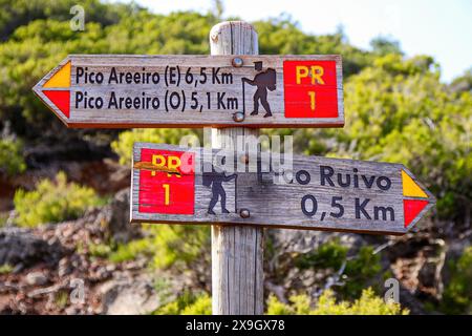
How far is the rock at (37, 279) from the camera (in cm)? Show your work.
Edges: (25, 278), (47, 278)
Real span ≈ 29.5 cm
Span in the image = 47 − 25 = 22 px
Focal length ≈ 630 px
Depth = focal length × real span / span in the image = 630 × 29.5 / 22 = 844.8 cm
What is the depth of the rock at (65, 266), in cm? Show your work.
Edges: (64, 256), (64, 276)
Real span ≈ 26.7 cm
Span in the image = 276 − 256 = 20 px
Depth = focal length × real span / span in the image = 630 × 26.7 / 20 = 841.0 cm
